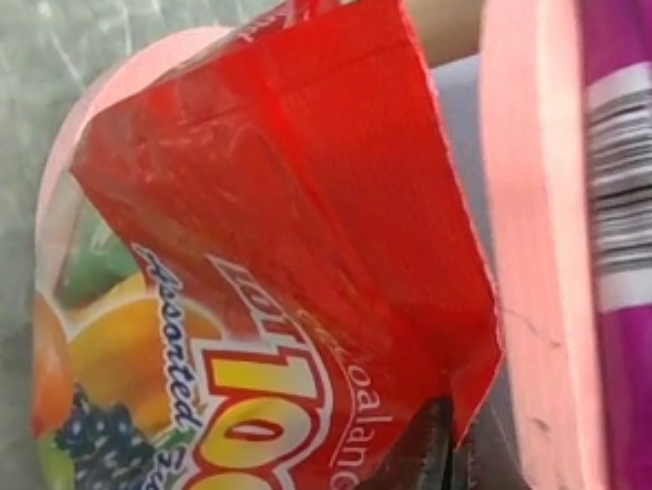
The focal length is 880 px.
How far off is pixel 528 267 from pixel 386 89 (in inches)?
2.48

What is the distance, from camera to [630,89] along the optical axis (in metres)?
0.16

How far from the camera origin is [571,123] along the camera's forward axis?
6.92 inches

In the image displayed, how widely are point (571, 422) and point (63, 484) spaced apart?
10.8 cm

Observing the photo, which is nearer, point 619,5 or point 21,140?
point 619,5

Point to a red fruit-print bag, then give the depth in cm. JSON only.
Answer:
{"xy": [271, 295], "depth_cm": 16.0}

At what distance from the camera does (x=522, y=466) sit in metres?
0.17

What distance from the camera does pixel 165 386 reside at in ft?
0.59

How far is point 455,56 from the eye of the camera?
0.27 metres

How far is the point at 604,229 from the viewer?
0.547ft

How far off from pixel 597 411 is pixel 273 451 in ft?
0.21

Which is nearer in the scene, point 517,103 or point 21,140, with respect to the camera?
point 517,103

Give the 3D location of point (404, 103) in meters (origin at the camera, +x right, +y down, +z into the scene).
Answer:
(0.011, -0.020, 0.124)

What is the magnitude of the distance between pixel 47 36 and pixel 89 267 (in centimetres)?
15.0

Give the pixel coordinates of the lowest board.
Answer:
(160, 60)

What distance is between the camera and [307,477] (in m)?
0.16

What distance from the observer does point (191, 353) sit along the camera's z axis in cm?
17.7

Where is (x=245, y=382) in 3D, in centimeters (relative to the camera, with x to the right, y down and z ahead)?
(-1.5, 2.6, 17.0)

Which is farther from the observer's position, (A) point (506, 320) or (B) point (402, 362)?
(A) point (506, 320)
